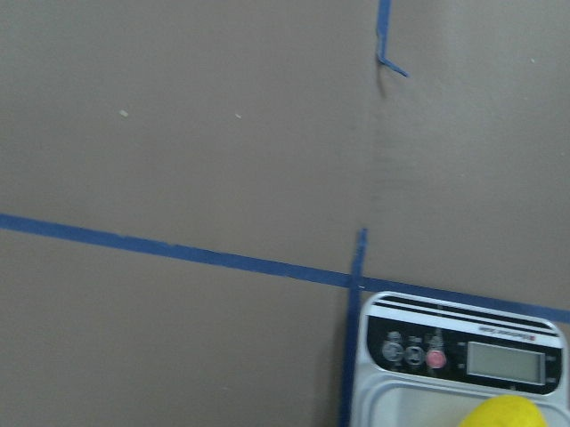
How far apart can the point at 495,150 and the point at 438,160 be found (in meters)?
0.049

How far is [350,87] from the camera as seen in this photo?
319 mm

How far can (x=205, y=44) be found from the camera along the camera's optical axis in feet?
1.022

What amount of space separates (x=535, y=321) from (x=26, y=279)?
34.5 centimetres

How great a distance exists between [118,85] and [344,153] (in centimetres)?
17.2

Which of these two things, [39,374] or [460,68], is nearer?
[39,374]

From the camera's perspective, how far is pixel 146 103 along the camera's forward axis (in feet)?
0.982

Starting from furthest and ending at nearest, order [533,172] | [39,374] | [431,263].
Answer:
[533,172] > [431,263] > [39,374]

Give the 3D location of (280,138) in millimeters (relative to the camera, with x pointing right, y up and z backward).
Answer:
(-4, 57, -306)

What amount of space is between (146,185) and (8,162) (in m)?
0.094

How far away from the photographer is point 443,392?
251 mm

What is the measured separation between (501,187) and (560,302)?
0.097 meters

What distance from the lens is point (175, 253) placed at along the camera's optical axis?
284 millimetres

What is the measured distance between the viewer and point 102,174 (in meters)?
0.288

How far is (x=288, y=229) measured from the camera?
0.296 metres

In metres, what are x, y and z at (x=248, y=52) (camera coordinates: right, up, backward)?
(-0.027, 0.124, -0.314)

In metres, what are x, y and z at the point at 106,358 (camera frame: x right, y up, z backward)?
(-0.116, -0.094, -0.269)

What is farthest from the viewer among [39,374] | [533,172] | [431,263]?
[533,172]

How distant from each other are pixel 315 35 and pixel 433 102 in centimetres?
10.6

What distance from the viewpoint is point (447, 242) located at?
30.7cm

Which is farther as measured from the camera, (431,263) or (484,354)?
(431,263)

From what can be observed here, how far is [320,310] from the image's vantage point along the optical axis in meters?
0.288

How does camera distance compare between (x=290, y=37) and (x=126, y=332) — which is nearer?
(x=126, y=332)
